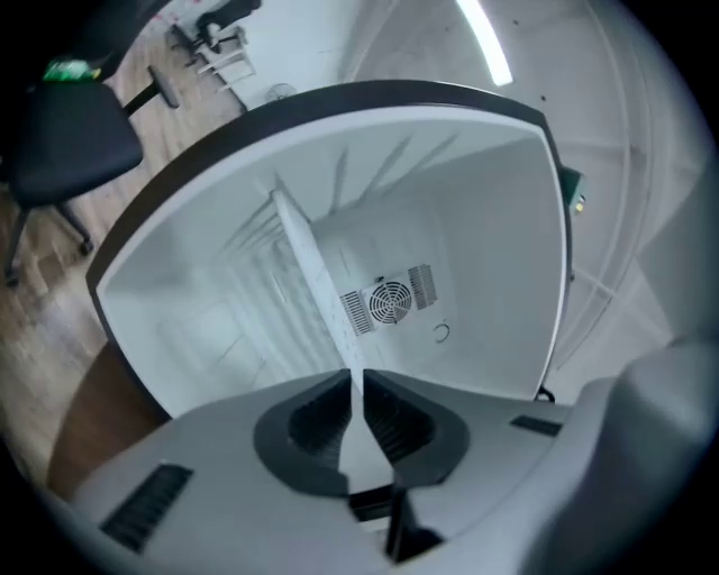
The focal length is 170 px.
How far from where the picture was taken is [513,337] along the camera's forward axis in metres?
0.20

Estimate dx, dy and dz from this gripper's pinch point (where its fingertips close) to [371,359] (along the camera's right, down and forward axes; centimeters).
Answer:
(1.7, 9.9, 22.7)

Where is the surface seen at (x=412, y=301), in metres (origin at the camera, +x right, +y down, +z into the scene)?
(0.103, 0.028, 0.317)

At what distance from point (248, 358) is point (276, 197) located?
0.780 feet

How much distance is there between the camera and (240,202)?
0.09 m

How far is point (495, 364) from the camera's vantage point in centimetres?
24.0

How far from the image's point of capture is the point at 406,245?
287 mm

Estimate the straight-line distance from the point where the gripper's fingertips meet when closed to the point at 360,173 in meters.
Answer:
0.14

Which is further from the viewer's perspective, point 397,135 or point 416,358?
point 416,358

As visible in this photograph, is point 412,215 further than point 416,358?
No

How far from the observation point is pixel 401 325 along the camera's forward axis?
327 mm

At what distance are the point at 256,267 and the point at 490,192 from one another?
351mm

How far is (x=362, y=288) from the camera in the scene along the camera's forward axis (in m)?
0.29

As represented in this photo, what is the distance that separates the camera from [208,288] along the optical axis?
19.3cm

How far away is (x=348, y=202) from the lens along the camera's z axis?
197 millimetres

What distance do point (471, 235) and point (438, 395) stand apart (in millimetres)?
242

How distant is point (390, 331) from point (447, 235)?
0.697 feet

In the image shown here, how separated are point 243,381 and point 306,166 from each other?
10.31 inches

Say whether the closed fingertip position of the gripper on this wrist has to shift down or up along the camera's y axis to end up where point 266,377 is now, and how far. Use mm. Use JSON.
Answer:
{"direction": "down", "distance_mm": 99}

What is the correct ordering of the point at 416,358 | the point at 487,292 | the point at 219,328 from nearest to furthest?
the point at 219,328 → the point at 487,292 → the point at 416,358

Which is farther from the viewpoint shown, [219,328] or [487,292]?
[487,292]

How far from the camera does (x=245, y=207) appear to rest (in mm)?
96

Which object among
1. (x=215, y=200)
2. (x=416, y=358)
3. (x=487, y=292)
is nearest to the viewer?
(x=215, y=200)

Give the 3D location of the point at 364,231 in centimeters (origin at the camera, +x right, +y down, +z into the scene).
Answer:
(0.8, -9.0, 26.8)

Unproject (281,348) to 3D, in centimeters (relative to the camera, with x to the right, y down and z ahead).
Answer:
(-14.8, 11.7, 29.4)

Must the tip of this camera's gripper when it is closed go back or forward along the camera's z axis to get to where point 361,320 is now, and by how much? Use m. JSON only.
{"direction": "forward", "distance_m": 0.201}

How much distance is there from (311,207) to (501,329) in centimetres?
32.5
